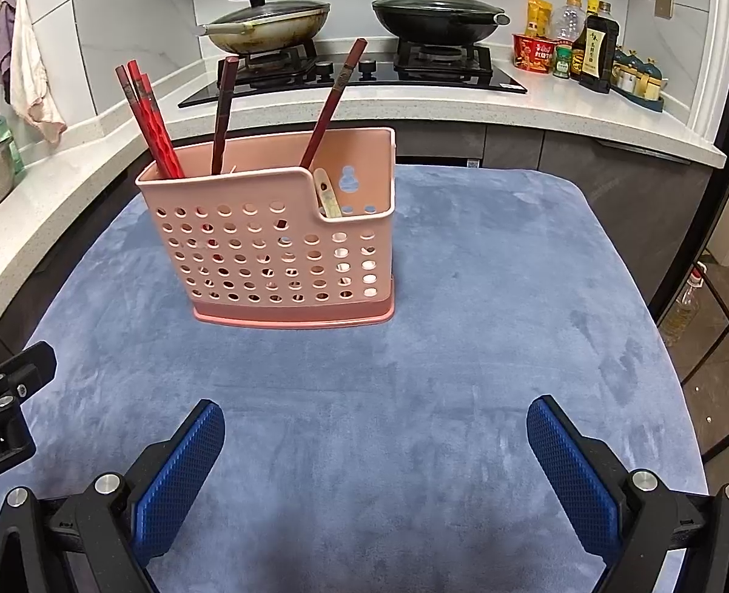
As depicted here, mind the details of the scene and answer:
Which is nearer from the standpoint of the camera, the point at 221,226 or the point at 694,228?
the point at 221,226

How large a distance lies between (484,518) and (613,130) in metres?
0.734

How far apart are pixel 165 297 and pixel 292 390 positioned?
0.605ft

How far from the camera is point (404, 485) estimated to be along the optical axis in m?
0.220

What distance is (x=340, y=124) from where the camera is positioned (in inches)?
25.18

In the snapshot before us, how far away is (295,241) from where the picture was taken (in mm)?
255

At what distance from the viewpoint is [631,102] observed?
73.3cm

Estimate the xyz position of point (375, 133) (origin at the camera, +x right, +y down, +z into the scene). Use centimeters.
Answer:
(0.8, -11.7, 25.4)

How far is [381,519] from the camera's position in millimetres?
205

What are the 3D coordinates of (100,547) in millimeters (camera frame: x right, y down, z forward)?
(-49, 46, 44)

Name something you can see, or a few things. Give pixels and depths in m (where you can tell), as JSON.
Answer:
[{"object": "pale wooden utensil", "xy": [327, 195]}, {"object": "blue cloth-covered table", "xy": [466, 352], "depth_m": 0.290}, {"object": "pink perforated utensil holder", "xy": [278, 249], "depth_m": 0.259}]

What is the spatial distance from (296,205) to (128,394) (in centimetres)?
21.9

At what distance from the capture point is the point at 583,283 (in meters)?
0.335

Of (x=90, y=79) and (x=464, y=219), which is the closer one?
(x=464, y=219)

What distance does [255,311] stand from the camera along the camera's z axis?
310 mm

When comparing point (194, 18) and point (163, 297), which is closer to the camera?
point (163, 297)

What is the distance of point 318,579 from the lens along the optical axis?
7.03 inches

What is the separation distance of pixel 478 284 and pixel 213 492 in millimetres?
285
